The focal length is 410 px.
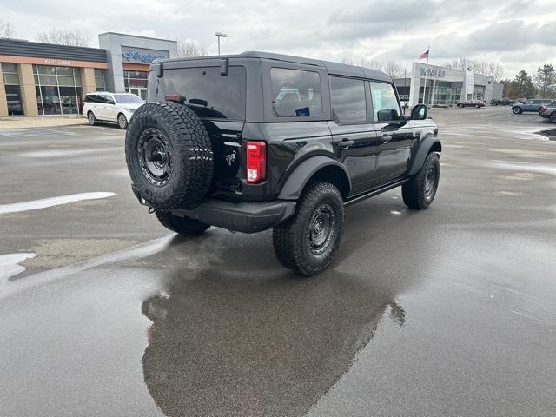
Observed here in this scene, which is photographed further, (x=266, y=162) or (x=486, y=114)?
(x=486, y=114)

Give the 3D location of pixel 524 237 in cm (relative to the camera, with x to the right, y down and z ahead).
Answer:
(314, 37, 529)

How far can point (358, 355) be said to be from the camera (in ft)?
9.30

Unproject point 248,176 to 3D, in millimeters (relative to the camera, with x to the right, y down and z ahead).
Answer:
(-252, -266, 3482)

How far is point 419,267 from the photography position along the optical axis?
4.35m

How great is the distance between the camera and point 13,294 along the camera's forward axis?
11.8 feet

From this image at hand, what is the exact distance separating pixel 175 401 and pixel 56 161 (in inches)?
406

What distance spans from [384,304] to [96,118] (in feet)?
73.6

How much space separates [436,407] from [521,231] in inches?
159

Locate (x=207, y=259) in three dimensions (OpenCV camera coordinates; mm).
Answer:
(-763, 548, 4469)

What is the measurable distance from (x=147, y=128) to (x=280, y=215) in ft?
4.59

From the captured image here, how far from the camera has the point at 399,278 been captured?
4070 millimetres

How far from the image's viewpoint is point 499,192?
7.84 metres

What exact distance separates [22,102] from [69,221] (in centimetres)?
2936

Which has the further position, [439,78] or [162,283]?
[439,78]

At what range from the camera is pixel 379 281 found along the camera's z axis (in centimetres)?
400

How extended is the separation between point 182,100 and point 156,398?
8.55 feet

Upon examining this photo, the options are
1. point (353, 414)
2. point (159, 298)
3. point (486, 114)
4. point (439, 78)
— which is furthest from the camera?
point (439, 78)

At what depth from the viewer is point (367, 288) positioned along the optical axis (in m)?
3.84

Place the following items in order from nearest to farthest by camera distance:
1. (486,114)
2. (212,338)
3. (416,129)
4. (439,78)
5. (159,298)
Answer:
(212,338) → (159,298) → (416,129) → (486,114) → (439,78)

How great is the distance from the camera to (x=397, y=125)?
5453 millimetres

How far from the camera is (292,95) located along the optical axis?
12.5 ft

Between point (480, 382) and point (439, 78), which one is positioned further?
point (439, 78)
